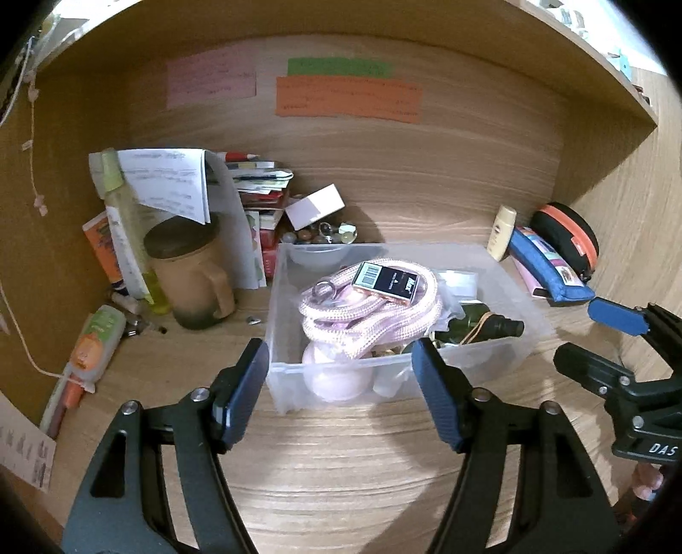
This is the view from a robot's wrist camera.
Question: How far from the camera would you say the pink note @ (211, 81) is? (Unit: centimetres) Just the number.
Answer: 26.3

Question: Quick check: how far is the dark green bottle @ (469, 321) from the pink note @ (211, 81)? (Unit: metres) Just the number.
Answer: 0.438

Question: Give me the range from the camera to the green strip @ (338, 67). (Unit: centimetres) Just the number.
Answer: 27.5

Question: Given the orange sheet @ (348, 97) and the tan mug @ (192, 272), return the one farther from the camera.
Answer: orange sheet

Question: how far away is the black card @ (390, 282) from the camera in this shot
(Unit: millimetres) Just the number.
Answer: 200

